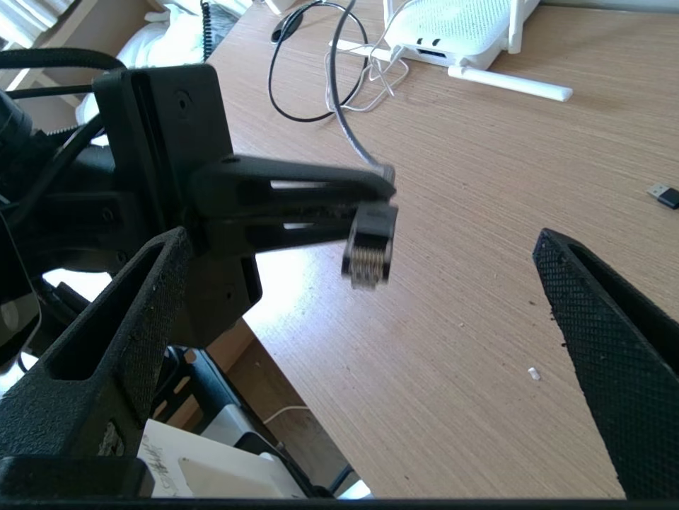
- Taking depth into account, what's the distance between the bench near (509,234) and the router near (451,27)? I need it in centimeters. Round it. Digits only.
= 31
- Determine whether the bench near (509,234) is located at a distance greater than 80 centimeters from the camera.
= no
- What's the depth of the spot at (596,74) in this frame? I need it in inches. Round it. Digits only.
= 19
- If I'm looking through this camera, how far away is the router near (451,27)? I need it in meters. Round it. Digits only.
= 0.60
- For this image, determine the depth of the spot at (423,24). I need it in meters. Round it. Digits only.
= 0.64
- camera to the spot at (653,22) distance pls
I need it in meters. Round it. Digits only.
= 0.47
